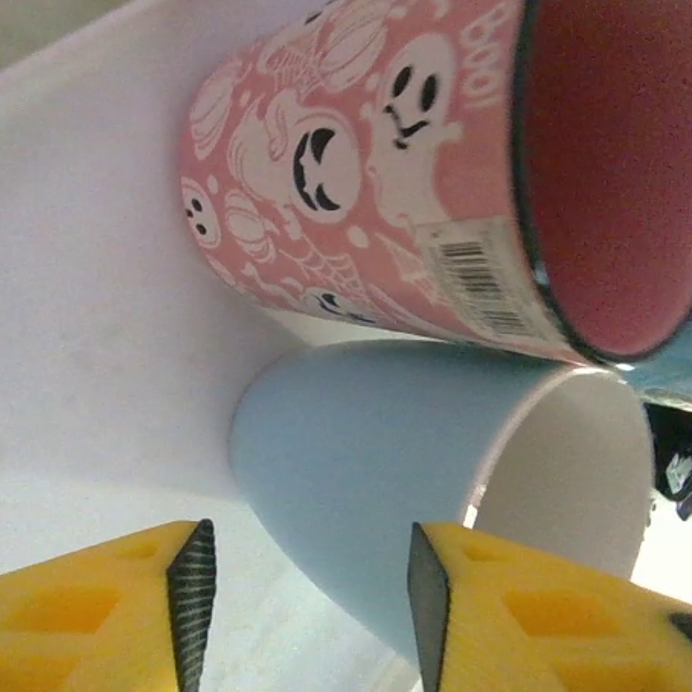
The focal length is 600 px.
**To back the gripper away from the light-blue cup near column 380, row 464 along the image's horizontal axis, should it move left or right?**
left

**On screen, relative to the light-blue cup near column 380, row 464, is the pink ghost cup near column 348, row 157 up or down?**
up

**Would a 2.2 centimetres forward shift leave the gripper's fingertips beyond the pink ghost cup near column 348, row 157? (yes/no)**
no

